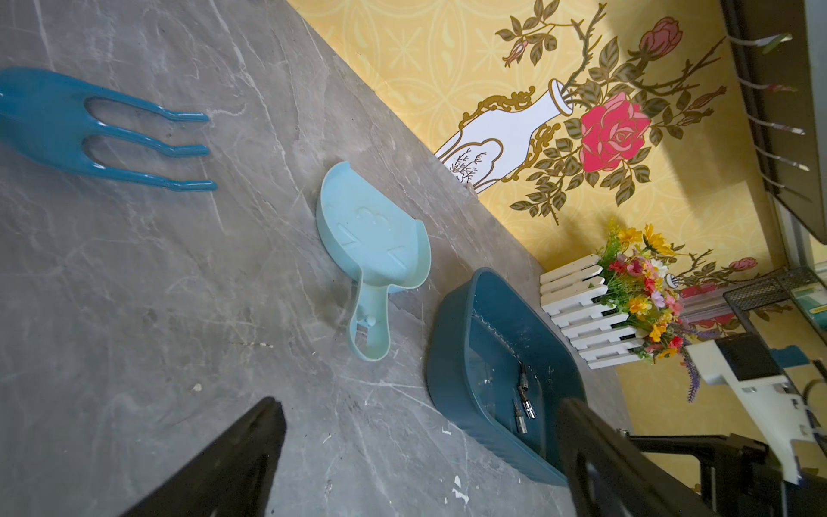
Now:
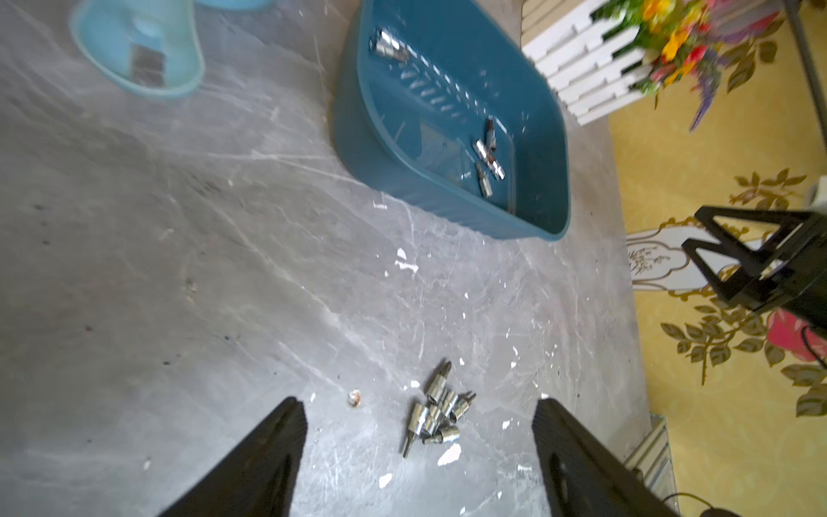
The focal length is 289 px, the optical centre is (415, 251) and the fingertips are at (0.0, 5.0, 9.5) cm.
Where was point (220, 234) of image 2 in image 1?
[353, 443]
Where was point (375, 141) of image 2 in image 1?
[465, 389]
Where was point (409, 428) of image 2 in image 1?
out of view
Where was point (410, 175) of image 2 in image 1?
[480, 417]
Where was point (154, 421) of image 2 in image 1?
out of view
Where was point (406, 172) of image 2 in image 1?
[478, 415]
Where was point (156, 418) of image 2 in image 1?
out of view
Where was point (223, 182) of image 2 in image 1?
[362, 402]
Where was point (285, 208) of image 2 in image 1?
[390, 427]
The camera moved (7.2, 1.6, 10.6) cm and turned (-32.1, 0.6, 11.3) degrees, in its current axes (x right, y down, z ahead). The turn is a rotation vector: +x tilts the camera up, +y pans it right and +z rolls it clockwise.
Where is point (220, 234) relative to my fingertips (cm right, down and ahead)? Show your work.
In image 1: (353, 443)
Lens distortion: small
With the camera's turn undone = (353, 443) rotated by (32.1, -0.6, -11.3) degrees = (379, 266)
Shift in x = 379 - 220 = 159 px
Pixels from centre = 379 - 415 = -36 px
Depth = (focal length * move right - pixels from centre * move ahead) / shift = (289 * 7.2 - (-36) * 10.6) / 159 = (2080.8 - (-381.6)) / 159 = 2462.4 / 159 = 15.5 cm
Right of the camera = (x - centre x) * depth / focal length = (220 - 415) * 15.5 / 289 = -10.5 cm
Down from the camera = (y - centre y) * depth / focal length = (234 - 251) * 15.5 / 289 = -0.9 cm
From the fingertips = (right, down, depth) - fingertips = (-10.5, -0.9, 15.5) - (0.0, 5.0, 9.5) = (-10.5, -5.9, 6.0) cm
Would closing now pinch that exact spot? no
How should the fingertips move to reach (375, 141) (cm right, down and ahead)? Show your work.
In image 1: (465, 389)
Lens distortion: small
With the camera's turn undone = (465, 389) rotated by (32.1, -0.6, -11.3) degrees = (466, 208)
Shift in x = 466 - 375 = 91 px
Pixels from centre = 466 - 415 = 51 px
Depth = (focal length * move right - pixels from centre * move ahead) / shift = (289 * 7.2 - 51 * 10.6) / 91 = (2080.8 - 540.6) / 91 = 1540.2 / 91 = 16.9 cm
Right of the camera ≈ -2.4 cm
Down from the camera ≈ -6.0 cm
From the fingertips = (right, down, depth) - fingertips = (-2.4, -6.0, 16.9) - (0.0, 5.0, 9.5) = (-2.4, -11.0, 7.4) cm
Would closing now pinch that exact spot? no
